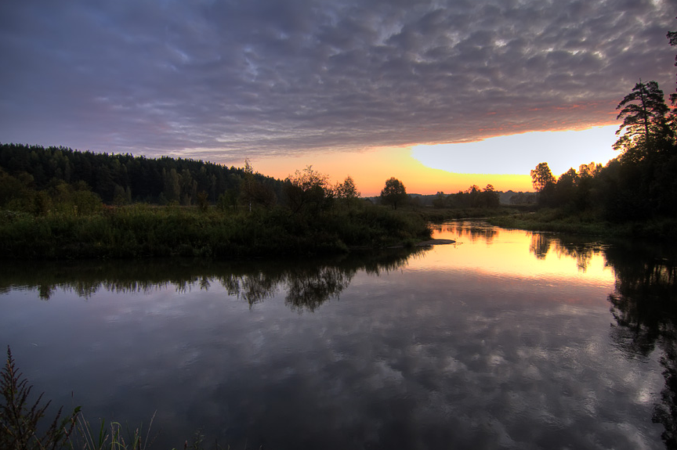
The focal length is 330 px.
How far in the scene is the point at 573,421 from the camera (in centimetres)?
425

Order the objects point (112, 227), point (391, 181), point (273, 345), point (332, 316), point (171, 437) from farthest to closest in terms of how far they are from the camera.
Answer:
point (391, 181)
point (112, 227)
point (332, 316)
point (273, 345)
point (171, 437)

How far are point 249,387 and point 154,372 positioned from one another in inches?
71.3

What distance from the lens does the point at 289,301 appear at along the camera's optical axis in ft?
32.2

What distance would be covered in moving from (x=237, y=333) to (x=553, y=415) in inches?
232

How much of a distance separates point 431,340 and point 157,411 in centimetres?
491

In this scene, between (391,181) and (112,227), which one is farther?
(391,181)

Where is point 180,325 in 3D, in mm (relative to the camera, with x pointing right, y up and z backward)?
(-3728, -2375, -7934)

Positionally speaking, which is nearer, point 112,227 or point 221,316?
point 221,316

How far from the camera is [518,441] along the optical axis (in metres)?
3.94

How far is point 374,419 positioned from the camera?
4.37m

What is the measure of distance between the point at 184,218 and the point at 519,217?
50.9m

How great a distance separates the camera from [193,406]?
4.69 metres

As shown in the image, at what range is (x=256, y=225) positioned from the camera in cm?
1929

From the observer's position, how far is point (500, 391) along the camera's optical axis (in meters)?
4.93

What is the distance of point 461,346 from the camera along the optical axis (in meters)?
6.50

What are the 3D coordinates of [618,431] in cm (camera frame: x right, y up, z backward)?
(346, -255, -407)

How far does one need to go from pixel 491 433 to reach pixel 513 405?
77cm

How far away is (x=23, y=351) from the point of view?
6522 mm

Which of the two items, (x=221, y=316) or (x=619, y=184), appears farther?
(x=619, y=184)

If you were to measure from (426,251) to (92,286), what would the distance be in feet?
53.9

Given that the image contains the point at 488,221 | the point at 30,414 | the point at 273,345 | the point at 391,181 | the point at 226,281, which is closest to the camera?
the point at 30,414

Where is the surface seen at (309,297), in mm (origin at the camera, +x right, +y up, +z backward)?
(-903, -2234, -10334)
